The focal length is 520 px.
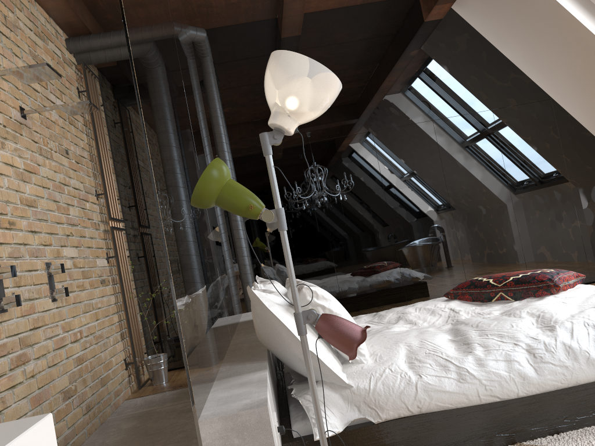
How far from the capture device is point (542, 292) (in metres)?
2.96

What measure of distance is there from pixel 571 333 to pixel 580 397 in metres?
0.26

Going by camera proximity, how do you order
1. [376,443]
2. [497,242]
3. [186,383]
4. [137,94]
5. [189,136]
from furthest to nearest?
[497,242]
[186,383]
[189,136]
[376,443]
[137,94]

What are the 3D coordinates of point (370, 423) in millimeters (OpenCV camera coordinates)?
(290, 797, 2051)

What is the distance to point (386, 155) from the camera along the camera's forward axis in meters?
5.39

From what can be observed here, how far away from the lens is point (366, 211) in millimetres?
5338

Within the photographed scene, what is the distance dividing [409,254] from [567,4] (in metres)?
2.65

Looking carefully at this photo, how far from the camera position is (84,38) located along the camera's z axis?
4394mm

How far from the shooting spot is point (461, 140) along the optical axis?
545 centimetres

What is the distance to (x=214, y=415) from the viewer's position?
153 cm

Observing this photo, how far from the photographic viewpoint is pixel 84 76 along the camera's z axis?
4497 millimetres

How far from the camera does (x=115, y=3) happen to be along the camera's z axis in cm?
453

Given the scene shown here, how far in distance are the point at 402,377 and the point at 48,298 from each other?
2213 mm

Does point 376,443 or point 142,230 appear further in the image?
point 142,230

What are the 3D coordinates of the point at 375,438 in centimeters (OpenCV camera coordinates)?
(31, 85, 203)

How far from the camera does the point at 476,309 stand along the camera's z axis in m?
3.07

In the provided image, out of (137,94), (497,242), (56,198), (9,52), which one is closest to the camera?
(137,94)

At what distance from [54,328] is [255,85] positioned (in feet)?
10.6

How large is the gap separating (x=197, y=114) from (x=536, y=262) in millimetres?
3874

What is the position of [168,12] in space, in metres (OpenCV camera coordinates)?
(-0.73, -1.18, 2.89)

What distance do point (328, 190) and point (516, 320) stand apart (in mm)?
3091

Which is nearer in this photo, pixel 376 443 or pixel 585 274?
pixel 376 443

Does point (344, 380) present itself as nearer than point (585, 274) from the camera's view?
Yes
